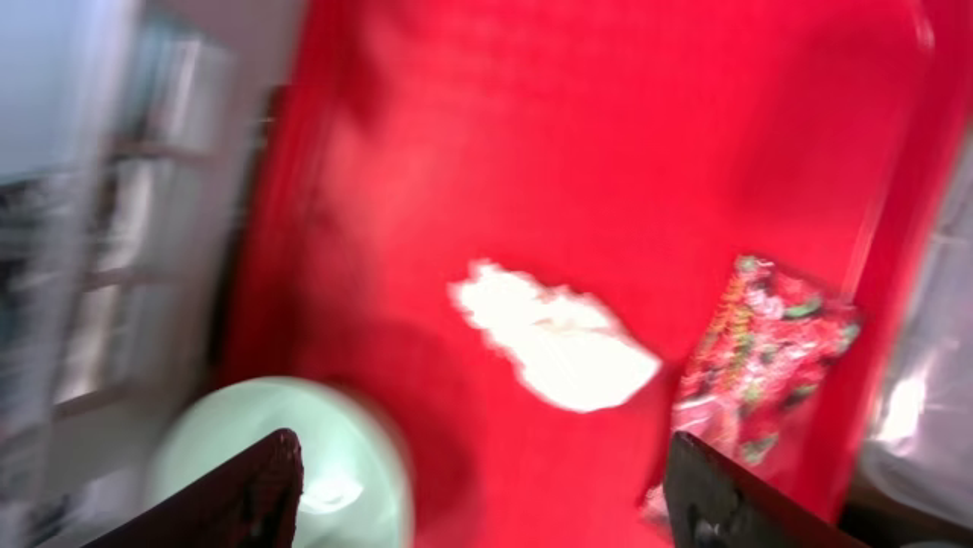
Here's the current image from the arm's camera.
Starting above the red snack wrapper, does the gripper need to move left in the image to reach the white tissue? Yes
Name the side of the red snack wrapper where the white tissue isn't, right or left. Right
